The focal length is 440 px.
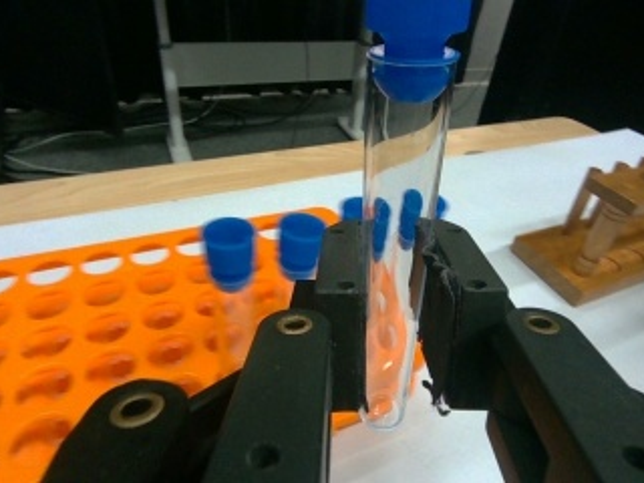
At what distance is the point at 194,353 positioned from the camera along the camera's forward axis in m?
0.187

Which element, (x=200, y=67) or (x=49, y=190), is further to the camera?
(x=200, y=67)

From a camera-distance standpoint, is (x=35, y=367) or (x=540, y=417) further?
(x=35, y=367)

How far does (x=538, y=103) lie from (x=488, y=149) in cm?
98.2

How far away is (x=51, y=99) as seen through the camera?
159.5 cm

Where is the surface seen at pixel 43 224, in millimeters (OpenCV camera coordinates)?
(-198, -12, 323)

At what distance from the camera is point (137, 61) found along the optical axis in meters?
1.936

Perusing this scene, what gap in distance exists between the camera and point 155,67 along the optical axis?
6.539 feet

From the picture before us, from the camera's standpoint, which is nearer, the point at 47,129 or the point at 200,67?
the point at 200,67

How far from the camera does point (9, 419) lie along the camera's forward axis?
0.160m

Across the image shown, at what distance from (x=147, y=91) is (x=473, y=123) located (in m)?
1.563

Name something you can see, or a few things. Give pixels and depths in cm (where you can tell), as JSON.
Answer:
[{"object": "orange rack", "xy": [45, 312], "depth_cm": 20.4}, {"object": "clear tube", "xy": [397, 250]}]

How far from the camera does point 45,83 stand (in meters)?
1.567

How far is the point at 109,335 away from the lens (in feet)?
0.647

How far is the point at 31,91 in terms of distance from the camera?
162.5 centimetres

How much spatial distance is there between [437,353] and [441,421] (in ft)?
0.520

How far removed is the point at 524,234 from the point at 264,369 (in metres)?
0.318

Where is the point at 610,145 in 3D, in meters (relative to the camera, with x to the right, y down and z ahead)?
(0.366, -0.121, 0.527)
